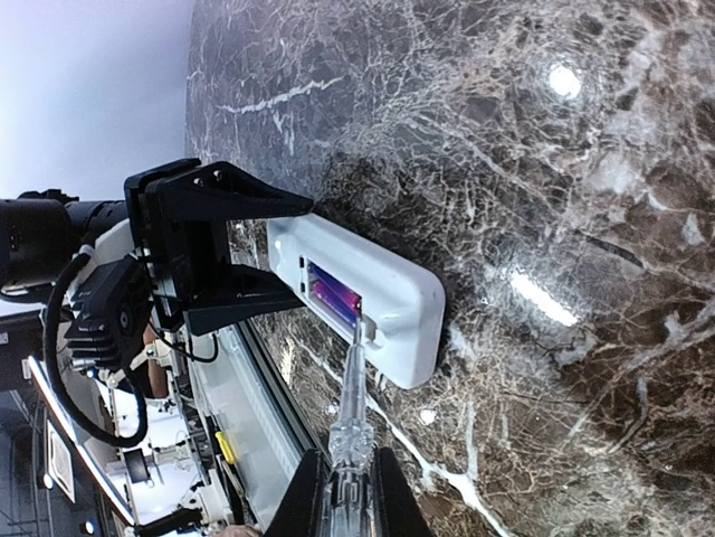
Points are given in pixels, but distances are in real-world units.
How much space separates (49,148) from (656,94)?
80.2 centimetres

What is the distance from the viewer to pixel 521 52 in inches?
3.60

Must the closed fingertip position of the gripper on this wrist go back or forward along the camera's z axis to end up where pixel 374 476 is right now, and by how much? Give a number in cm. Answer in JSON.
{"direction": "back", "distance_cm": 1.8}

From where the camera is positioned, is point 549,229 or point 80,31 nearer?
point 549,229

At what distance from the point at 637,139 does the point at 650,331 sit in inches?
1.85

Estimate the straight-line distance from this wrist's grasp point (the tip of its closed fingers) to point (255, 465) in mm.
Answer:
502

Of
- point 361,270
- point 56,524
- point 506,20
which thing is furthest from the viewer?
point 56,524

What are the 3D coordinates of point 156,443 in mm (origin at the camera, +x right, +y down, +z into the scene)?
(-1841, 1683, 3140)

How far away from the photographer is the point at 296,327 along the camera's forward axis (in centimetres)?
27.2

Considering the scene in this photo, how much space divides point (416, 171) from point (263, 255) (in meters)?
0.198

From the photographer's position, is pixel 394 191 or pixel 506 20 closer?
pixel 506 20

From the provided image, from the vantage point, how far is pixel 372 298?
0.146 meters

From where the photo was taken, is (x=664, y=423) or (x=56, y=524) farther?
(x=56, y=524)

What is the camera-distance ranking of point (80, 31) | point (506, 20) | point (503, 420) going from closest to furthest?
point (506, 20), point (503, 420), point (80, 31)

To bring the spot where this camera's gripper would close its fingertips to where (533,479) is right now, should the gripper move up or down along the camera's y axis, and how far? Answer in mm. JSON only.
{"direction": "down", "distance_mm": 21}

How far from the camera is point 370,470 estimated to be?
7.9 cm

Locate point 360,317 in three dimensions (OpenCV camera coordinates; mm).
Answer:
(5, 19, 152)

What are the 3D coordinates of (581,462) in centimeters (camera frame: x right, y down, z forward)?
(7.2, 5.9, 9.2)

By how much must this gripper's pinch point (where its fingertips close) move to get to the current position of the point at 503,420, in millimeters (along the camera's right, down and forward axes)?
(54, 1, 26)

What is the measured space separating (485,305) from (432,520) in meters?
0.120

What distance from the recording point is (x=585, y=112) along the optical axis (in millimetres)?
80

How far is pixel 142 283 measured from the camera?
16.8 cm

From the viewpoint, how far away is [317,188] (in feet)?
0.695

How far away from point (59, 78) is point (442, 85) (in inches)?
27.44

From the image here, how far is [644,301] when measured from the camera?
7.5 cm

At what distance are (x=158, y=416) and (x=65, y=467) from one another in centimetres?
184.9

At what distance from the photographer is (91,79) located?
0.509 meters
